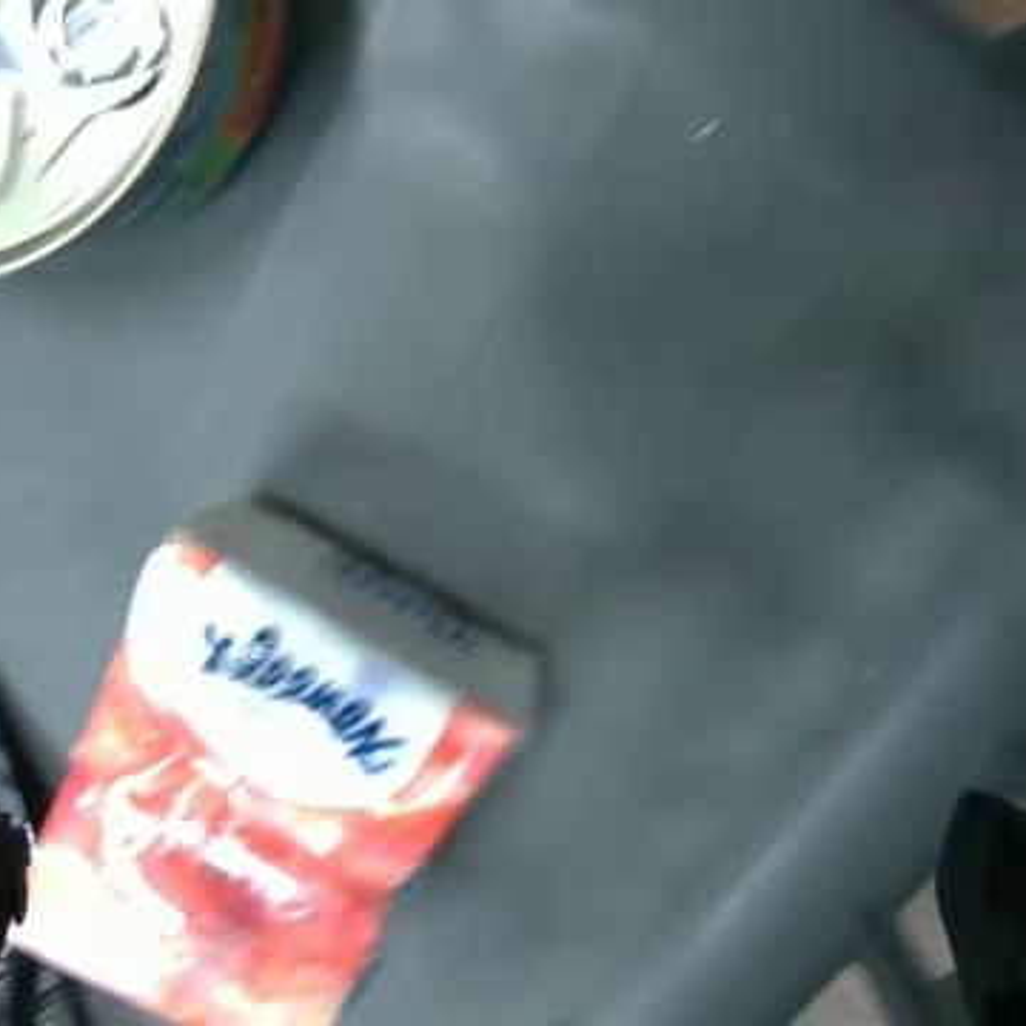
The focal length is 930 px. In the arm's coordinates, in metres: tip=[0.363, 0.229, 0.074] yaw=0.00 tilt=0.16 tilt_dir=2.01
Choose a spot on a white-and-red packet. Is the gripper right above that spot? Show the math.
White-and-red packet: pixel (312, 713)
Going straight down, the gripper lands at: (491, 675)
Offset right in the picture: about -0.024 m
Offset up in the picture: about -0.002 m
Picture right, in the arm's axes = (cos(yaw), sin(yaw)) = (cos(0.00), sin(0.00)) = (1.000, 0.000)
Picture up, in the arm's axes = (-sin(yaw), cos(yaw)) = (0.000, 1.000)
Move = offset right * picture right + offset up * picture up = -0.024 * (1.000, 0.000) + (-0.002) * (0.000, 1.000) = (-0.024, -0.002) m
Target = tip + move = (0.363, 0.229) + (-0.024, -0.002) = (0.339, 0.227) m
Length of the move = sqrt((-0.024)^2 + (-0.002)^2) = 0.024 m
Lined up (within 0.02 m)? 0.024 >= 0.02, so no
